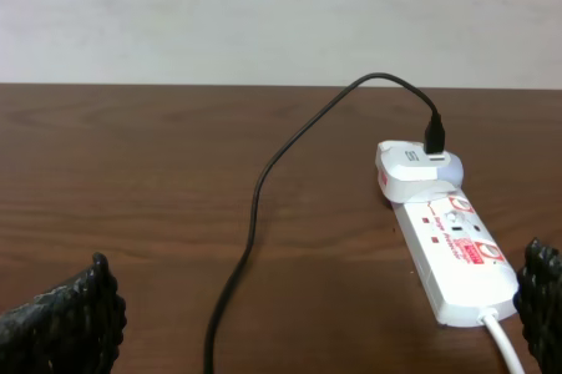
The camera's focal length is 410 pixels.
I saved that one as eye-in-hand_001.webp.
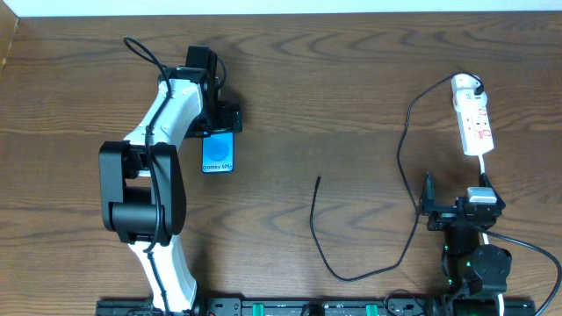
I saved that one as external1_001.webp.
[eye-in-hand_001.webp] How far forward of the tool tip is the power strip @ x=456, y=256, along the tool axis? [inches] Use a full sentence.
Depth-wise, along the approach, the power strip @ x=456, y=256 lies in front of the fingers by 6.4 inches.
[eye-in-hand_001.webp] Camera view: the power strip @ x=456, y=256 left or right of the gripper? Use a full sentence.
With respect to the fingers, the power strip @ x=456, y=256 is located on the right.
